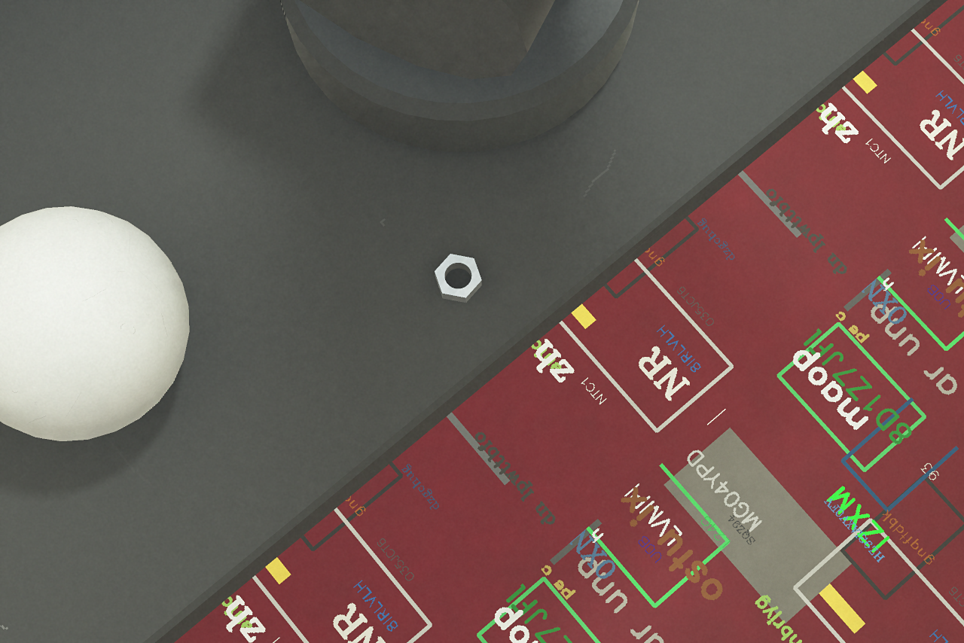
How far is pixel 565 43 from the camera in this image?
0.426 meters

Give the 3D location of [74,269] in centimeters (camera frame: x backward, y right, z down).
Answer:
(-37.9, -10.8, -1.4)

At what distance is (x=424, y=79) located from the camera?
1.389 ft

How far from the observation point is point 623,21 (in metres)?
0.431

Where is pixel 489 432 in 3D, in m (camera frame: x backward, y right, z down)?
(-1.353, 0.007, 0.105)

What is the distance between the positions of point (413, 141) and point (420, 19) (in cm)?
7.2

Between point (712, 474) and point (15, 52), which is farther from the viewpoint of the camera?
point (712, 474)

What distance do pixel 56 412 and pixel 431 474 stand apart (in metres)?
0.969

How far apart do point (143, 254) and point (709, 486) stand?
101.2 cm

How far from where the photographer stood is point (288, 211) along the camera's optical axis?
450mm

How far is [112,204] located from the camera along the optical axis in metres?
0.451

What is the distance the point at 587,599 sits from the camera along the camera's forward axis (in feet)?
4.324

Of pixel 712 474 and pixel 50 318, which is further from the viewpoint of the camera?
pixel 712 474

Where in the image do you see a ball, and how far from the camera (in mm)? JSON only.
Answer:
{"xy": [85, 324], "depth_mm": 377}

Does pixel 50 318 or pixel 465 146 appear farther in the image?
pixel 465 146

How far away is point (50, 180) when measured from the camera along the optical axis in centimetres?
45.2

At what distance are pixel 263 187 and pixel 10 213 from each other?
0.262 ft

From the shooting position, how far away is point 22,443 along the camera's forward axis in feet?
1.421
